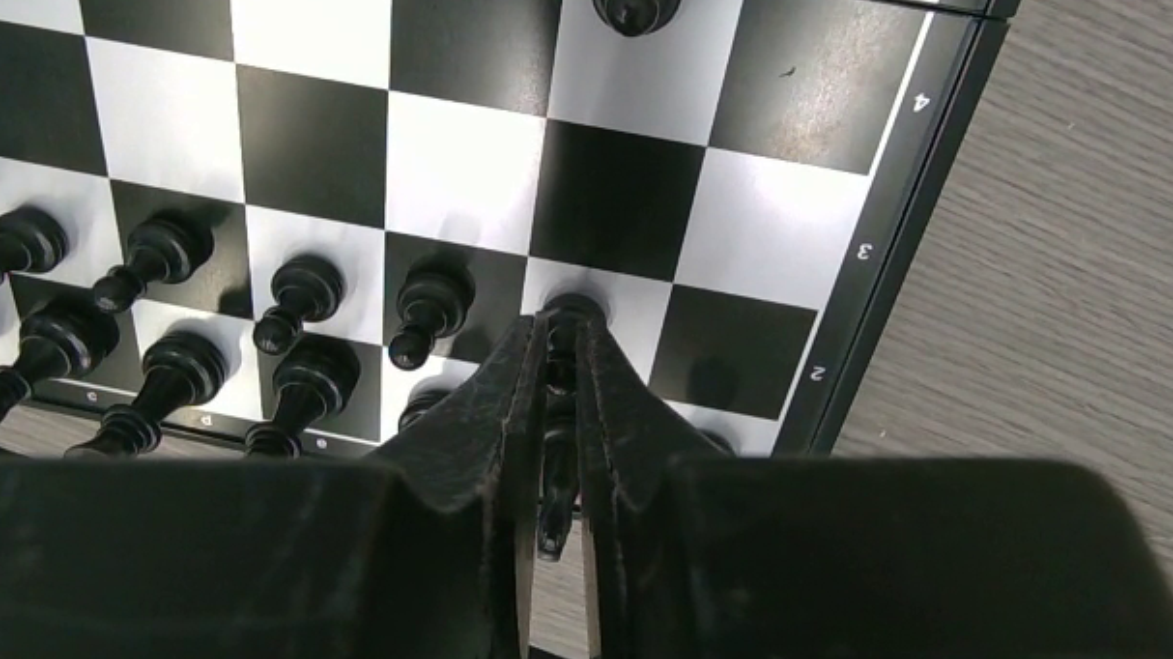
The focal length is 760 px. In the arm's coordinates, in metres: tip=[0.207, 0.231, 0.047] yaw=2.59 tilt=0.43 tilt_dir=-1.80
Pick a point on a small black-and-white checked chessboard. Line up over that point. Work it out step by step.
Small black-and-white checked chessboard: at (219, 35)
Going straight down, the gripper lands at: (569, 304)
Gap right in the picture ≈ -0.069 m
Gap up in the picture ≈ 0.054 m
Picture right, in the arm's axes = (cos(yaw), sin(yaw)) = (cos(2.59), sin(2.59)) = (-0.852, 0.524)
Picture up, in the arm's axes = (-sin(yaw), cos(yaw)) = (-0.524, -0.852)
Move = gap right * picture right + gap up * picture up = -0.069 * (-0.852, 0.524) + 0.054 * (-0.524, -0.852) = (0.030, -0.082) m
Target = tip + move = (0.207, 0.231) + (0.030, -0.082) = (0.237, 0.149) m
Distance to move = sqrt(0.030^2 + (-0.082)^2) = 0.087 m
Lined up already (within 0.02 m)? 0.087 >= 0.02, so no
